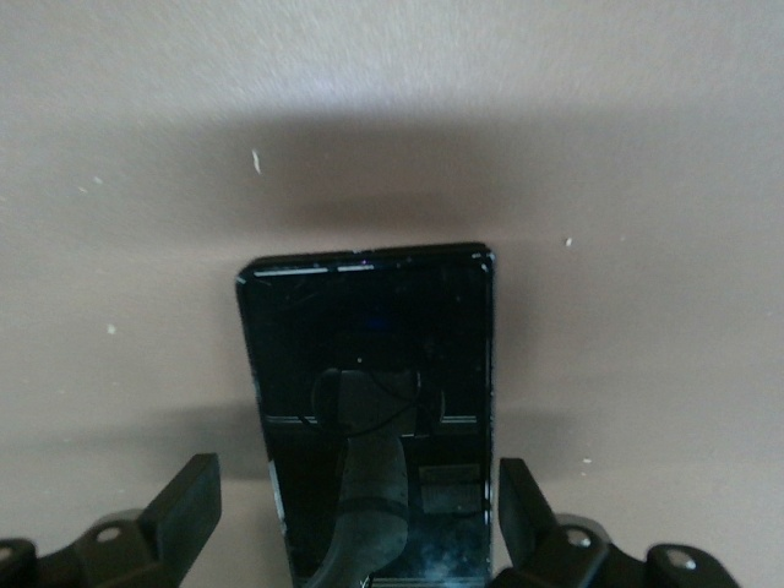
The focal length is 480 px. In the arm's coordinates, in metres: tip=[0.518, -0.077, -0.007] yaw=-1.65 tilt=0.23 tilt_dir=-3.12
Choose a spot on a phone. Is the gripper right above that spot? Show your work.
Phone: pixel (369, 342)
Spot straight below the gripper: (363, 468)
Gap right in the image ≈ 0.005 m
Gap up in the image ≈ 0.057 m
Image right, in the arm's axes = (cos(yaw), sin(yaw)) = (cos(-1.65), sin(-1.65)) = (-0.079, -0.997)
Image up, in the arm's axes = (-sin(yaw), cos(yaw)) = (0.997, -0.079)
Move = gap right · image right + gap up · image up = 0.005 · (-0.079, -0.997) + 0.057 · (0.997, -0.079) = (0.056, -0.009) m
Target = tip + move = (0.518, -0.077) + (0.056, -0.009) = (0.574, -0.086) m
Distance to move = √(0.056² + (-0.009)²) = 0.057 m
Lined up (within 0.02 m)? 0.057 ≥ 0.02, so no
